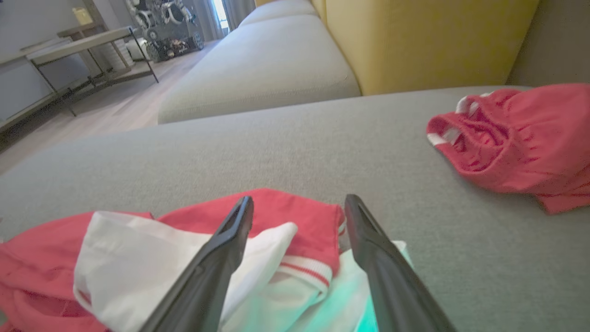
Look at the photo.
sensor-to-point (89, 52) distance (inches): 86.5
depth reading for point (487, 240) (inches): 6.6
distance camera to point (174, 268) (inches): 5.1
camera-to-point (407, 186) distance (inches): 8.4
point (155, 100) z-depth (inches): 68.2
camera depth of point (261, 114) (inches): 15.2
